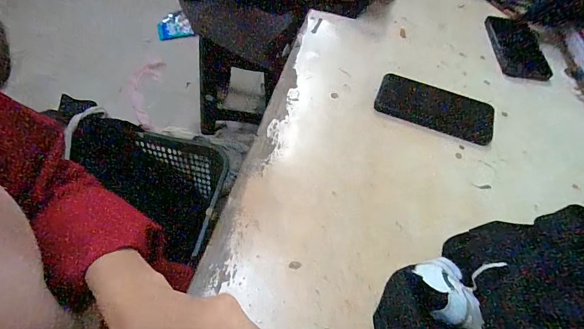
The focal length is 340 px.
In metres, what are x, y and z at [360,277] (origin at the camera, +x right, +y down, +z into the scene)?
(0.073, 0.120, 0.360)

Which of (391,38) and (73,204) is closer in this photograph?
(73,204)

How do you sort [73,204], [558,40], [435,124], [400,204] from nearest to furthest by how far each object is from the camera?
[73,204]
[400,204]
[435,124]
[558,40]

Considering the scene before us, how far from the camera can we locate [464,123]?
0.480m

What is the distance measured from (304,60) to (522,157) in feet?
1.129

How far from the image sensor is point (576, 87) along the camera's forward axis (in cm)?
56.1

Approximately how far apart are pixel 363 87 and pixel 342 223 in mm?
226

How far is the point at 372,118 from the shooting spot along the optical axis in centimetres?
48.5

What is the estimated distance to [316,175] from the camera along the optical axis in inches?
16.78

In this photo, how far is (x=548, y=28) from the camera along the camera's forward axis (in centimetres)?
60.5

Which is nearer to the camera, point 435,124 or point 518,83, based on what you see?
point 435,124

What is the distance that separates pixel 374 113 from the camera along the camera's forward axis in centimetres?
48.8

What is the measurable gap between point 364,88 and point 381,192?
176mm

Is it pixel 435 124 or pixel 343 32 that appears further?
pixel 343 32

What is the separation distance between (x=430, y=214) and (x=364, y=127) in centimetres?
14.6

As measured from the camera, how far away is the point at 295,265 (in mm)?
357

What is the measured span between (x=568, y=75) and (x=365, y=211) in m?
0.459

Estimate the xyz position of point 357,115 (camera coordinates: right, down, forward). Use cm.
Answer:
(9.4, -7.0, 48.5)

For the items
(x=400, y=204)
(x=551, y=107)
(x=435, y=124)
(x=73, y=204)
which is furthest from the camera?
(x=551, y=107)

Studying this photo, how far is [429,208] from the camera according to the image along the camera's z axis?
412 millimetres

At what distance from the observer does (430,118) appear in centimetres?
48.3

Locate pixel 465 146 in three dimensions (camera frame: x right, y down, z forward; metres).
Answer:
(0.237, -0.024, 0.468)

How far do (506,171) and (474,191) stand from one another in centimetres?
6.4
